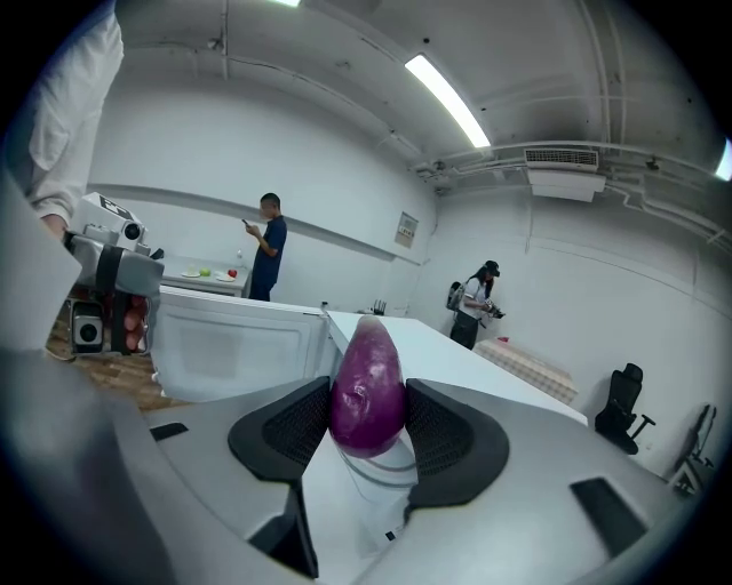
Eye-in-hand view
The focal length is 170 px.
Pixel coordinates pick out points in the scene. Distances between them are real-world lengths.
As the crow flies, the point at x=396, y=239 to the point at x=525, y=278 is 214 cm.
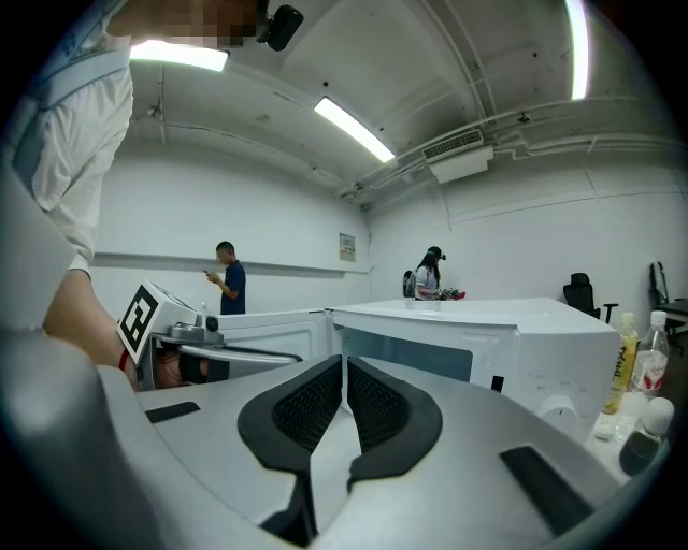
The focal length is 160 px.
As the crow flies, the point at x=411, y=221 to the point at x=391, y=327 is 325 cm.
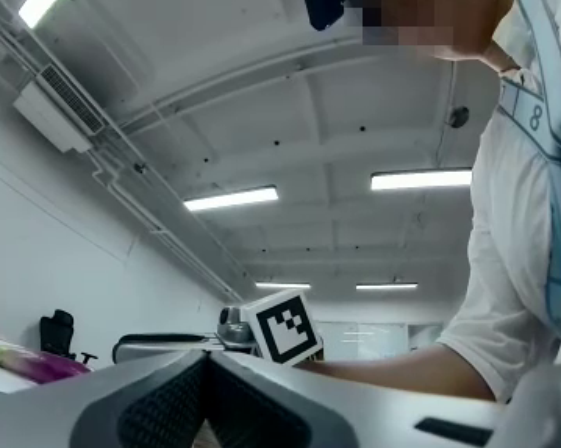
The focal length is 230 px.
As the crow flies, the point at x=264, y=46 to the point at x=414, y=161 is 243 cm.
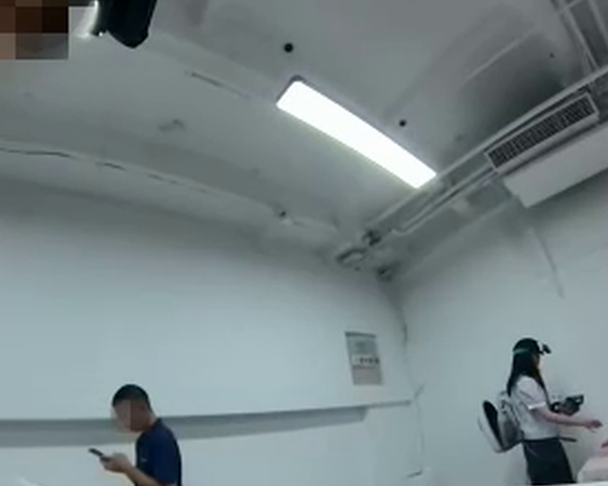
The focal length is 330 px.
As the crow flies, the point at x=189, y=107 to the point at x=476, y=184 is 238 cm.
